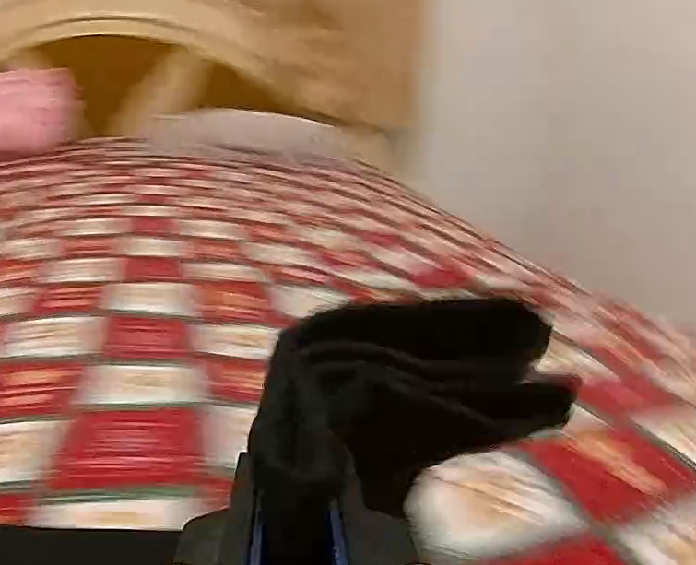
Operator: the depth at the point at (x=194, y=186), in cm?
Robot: 112.2 centimeters, roughly.
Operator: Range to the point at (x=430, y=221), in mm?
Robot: 1096 millimeters, roughly.
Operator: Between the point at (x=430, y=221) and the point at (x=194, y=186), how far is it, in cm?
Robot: Somewhere around 48.2 centimeters.
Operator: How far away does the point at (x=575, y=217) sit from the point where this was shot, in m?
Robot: Roughly 1.644 meters.
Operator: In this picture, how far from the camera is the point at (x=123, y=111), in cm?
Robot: Estimated at 166.4 centimeters.
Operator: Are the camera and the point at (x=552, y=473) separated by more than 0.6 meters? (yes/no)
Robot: No
